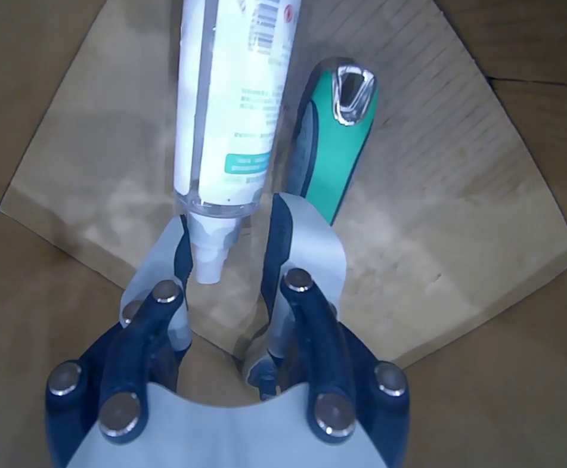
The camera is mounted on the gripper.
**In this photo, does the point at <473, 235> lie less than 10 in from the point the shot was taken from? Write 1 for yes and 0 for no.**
1

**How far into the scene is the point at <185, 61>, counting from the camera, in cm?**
8.8 cm

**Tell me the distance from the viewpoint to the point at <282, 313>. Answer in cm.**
9.0 cm

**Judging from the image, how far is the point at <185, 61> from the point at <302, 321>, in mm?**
90 mm

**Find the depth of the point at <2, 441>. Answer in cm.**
9.8 cm

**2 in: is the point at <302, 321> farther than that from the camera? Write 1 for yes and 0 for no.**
1

